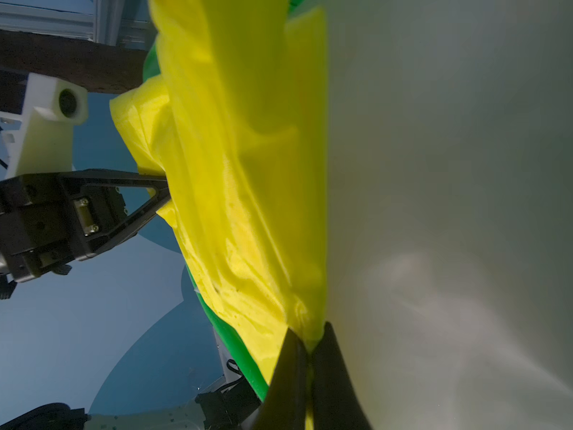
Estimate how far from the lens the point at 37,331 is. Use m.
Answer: 0.578 meters from the camera.
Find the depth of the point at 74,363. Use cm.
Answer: The depth is 63.3 centimeters.
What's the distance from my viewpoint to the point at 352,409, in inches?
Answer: About 2.3 inches.
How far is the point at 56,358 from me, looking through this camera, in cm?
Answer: About 61.0 centimeters.
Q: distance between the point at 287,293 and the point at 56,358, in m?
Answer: Approximately 0.819 meters.
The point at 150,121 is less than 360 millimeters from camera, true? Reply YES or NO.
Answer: YES
